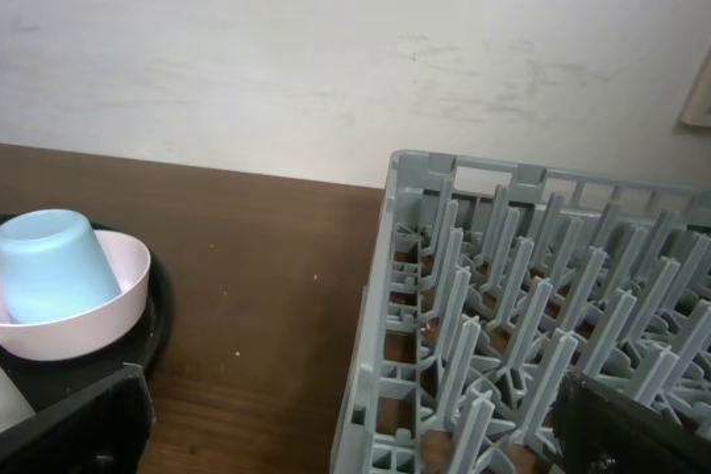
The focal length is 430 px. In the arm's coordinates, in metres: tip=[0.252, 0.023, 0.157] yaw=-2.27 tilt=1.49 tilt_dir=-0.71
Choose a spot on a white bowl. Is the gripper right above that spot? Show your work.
White bowl: pixel (73, 336)
Where the gripper would land: below the image
Error right in the image ~ -0.178 m
Error up in the image ~ 0.147 m
Image right, in the arm's axes = (cos(yaw), sin(yaw)) = (cos(-2.27), sin(-2.27)) = (-0.644, -0.765)
Image up, in the arm's axes = (-sin(yaw), cos(yaw)) = (0.765, -0.644)
Move = error right * image right + error up * image up = -0.178 * (-0.644, -0.765) + 0.147 * (0.765, -0.644) = (0.227, 0.042) m
New position = tip + move = (0.252, 0.023) + (0.227, 0.042) = (0.479, 0.065) m
Length of the move = sqrt(0.227**2 + 0.042**2) = 0.231 m
Lined up (within 0.02 m)? 0.231 >= 0.02, so no
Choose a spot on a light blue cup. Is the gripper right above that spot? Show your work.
Light blue cup: pixel (58, 282)
Where the gripper would land: below the image
Error right in the image ~ -0.192 m
Error up in the image ~ 0.166 m
Image right, in the arm's axes = (cos(yaw), sin(yaw)) = (cos(-2.27), sin(-2.27)) = (-0.644, -0.765)
Image up, in the arm's axes = (-sin(yaw), cos(yaw)) = (0.765, -0.644)
Move = error right * image right + error up * image up = -0.192 * (-0.644, -0.765) + 0.166 * (0.765, -0.644) = (0.251, 0.040) m
New position = tip + move = (0.252, 0.023) + (0.251, 0.040) = (0.503, 0.063) m
Length of the move = sqrt(0.251**2 + 0.040**2) = 0.254 m
Lined up (within 0.02 m)? 0.254 >= 0.02, so no
